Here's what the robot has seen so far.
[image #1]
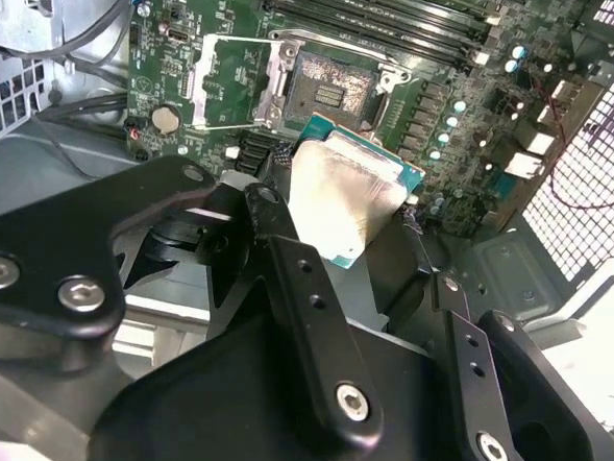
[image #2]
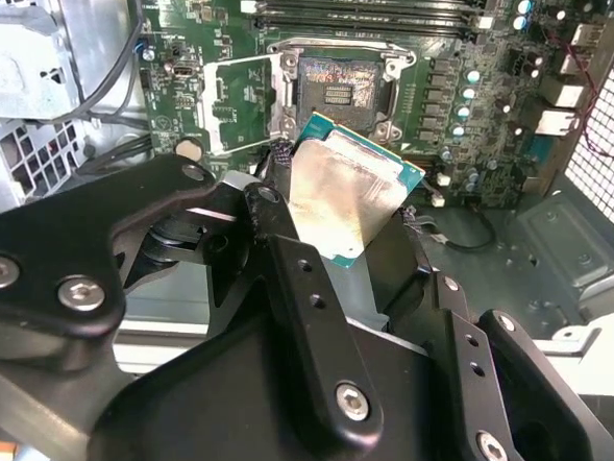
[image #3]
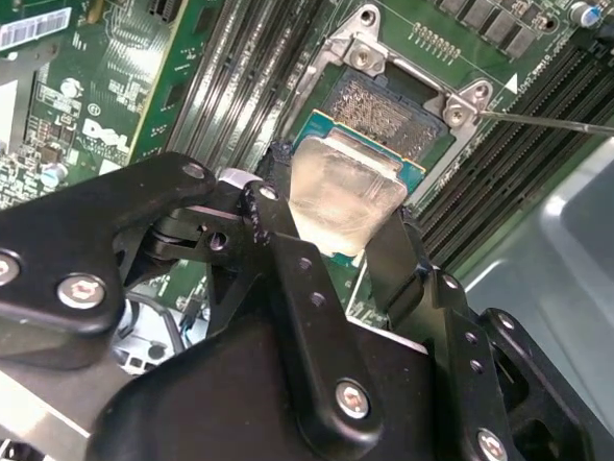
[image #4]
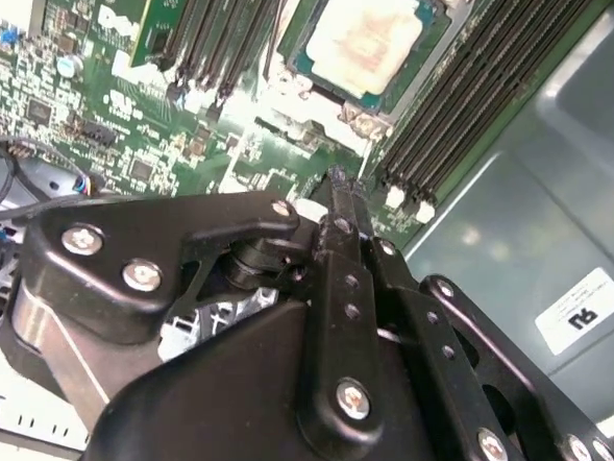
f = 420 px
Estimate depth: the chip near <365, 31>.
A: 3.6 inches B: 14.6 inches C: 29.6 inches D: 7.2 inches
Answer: D
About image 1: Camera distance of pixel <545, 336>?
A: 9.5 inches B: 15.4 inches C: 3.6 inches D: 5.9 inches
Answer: A
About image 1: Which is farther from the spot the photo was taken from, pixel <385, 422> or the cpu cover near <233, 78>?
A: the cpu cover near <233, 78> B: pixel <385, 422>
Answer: A
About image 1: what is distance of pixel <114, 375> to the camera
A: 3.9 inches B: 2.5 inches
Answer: B
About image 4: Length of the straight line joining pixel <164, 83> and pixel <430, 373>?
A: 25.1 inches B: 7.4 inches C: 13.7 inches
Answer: B
